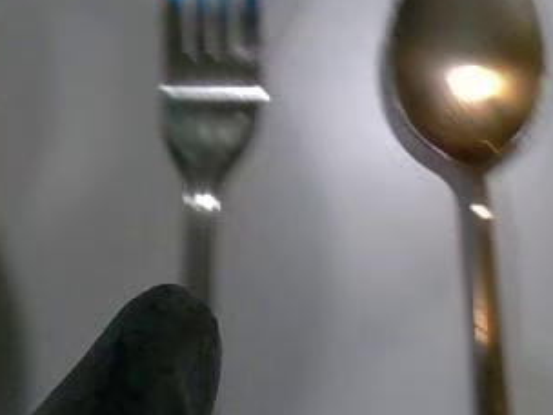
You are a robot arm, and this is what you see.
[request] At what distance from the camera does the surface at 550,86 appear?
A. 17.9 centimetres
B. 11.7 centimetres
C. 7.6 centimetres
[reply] A. 17.9 centimetres
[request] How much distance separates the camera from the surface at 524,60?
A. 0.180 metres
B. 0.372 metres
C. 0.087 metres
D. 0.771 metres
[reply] A. 0.180 metres
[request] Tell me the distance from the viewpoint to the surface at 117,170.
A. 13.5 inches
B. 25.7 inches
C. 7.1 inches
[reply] C. 7.1 inches
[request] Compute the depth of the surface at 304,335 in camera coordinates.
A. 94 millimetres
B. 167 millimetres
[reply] B. 167 millimetres
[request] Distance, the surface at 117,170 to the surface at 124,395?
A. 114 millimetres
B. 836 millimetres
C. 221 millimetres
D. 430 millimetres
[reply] A. 114 millimetres
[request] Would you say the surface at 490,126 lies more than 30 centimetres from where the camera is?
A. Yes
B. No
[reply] B. No
